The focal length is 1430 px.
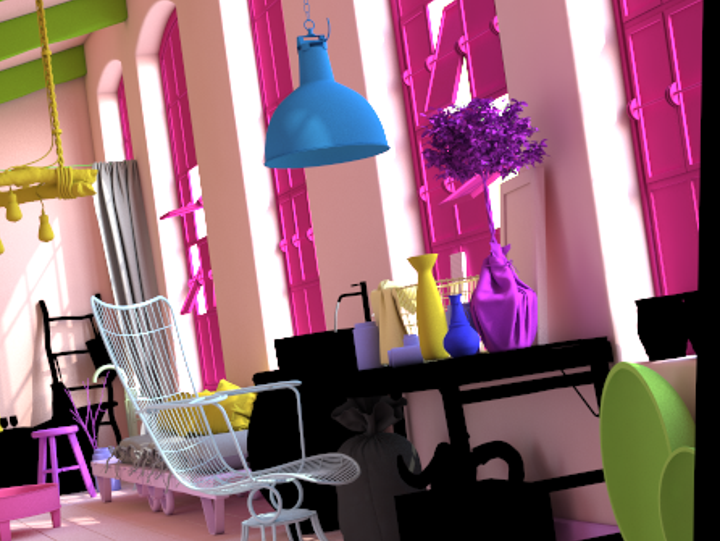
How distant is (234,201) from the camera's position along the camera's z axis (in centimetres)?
953

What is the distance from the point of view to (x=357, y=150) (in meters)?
6.14

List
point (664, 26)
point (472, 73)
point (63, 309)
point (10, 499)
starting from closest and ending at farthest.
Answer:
1. point (664, 26)
2. point (472, 73)
3. point (10, 499)
4. point (63, 309)

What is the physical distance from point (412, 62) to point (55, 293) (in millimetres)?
7353

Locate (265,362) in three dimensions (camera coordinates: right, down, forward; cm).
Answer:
(-61, 60, 929)

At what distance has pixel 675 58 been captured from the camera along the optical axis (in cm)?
497

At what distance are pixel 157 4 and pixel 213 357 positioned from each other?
278 cm

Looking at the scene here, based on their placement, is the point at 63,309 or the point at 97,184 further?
the point at 63,309

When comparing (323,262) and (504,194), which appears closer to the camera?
(504,194)

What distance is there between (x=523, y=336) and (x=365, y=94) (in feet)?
7.65

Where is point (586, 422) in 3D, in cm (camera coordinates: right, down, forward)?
(86, 58, 541)

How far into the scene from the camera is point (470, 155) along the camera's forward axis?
524 centimetres

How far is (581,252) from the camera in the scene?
17.4ft

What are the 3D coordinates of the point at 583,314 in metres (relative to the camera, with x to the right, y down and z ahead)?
(0.84, 0.16, 5.34)

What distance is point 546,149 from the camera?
215 inches

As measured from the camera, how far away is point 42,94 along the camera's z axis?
13.8 metres

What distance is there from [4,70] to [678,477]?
10352 millimetres

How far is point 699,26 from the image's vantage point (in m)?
4.82

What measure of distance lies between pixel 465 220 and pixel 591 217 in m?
1.55

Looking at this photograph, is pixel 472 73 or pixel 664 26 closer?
pixel 664 26

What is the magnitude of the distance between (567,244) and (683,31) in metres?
0.93

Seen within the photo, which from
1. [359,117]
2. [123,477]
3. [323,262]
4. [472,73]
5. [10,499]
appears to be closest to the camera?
[359,117]

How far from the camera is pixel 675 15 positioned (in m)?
4.95
